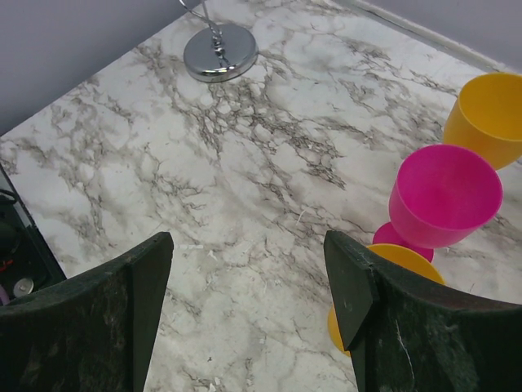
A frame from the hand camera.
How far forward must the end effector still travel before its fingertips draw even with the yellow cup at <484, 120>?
In the gripper's forward direction, the gap from the tips to the yellow cup at <484, 120> measures 19.4 cm.
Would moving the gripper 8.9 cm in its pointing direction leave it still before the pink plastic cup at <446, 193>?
yes
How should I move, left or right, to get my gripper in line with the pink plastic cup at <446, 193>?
Compared with the jaws, the pink plastic cup at <446, 193> is off to the right.
